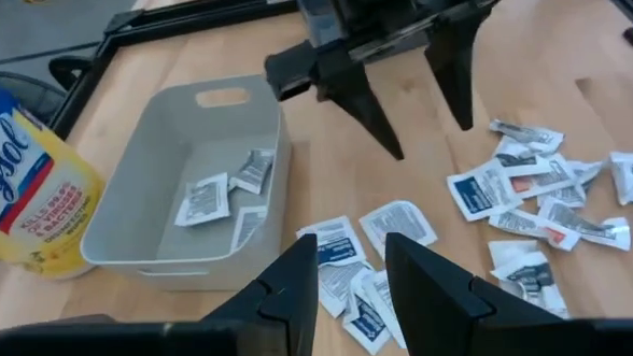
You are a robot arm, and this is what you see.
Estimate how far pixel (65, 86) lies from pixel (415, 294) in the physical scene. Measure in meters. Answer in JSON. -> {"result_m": 0.660}
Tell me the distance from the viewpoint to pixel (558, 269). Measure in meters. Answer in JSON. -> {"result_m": 0.255}
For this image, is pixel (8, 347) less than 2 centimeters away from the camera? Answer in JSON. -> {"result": false}
